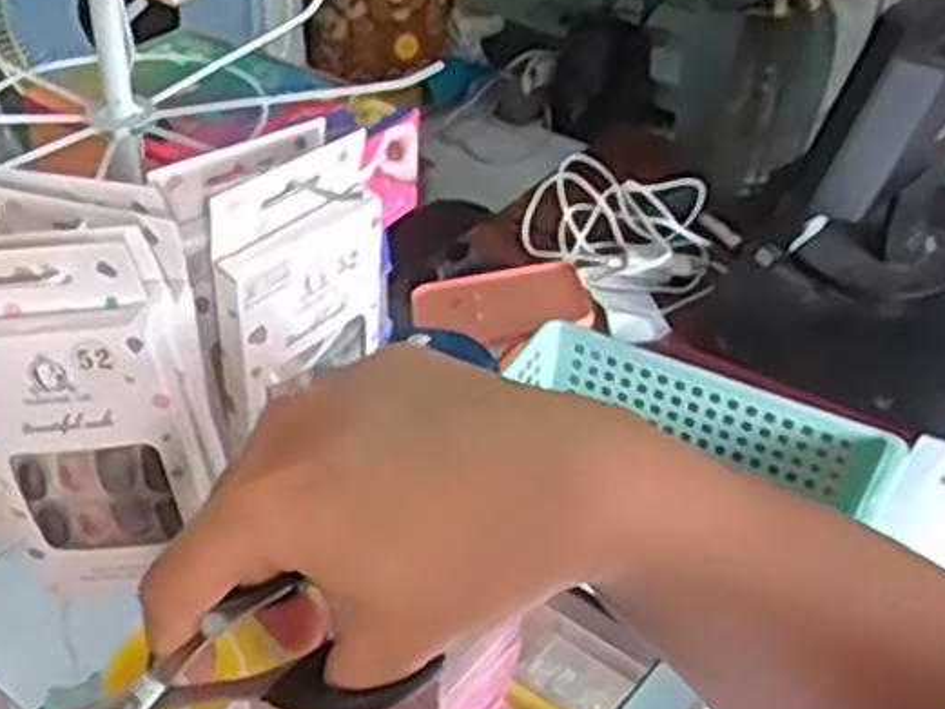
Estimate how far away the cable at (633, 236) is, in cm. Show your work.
Endpoints: (562, 160), (699, 297)
Real size ~ 18.8 cm
Apparent size = sqrt((699 - 562)**2 + (297 - 160)**2) = 194 px
Focal length ~ 1150 px
Depth = focal length * real size / apparent size = 1150 * 18.8 / 194 = 111.4 cm
